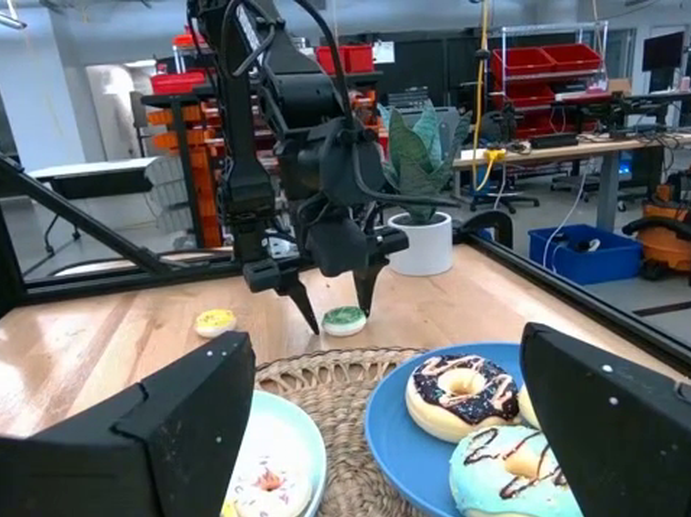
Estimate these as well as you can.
<question>Need to align with the teal donut at pixel (492,493): what's my horizontal and vertical correction in inches? Just the number. Count left and down as positive.</question>
<answer>[-2.6, 5.6]</answer>
<question>How far ahead along the tool axis is the teal donut at pixel (492,493) from the TCP in inches? Just the number.</question>
<answer>3.6</answer>
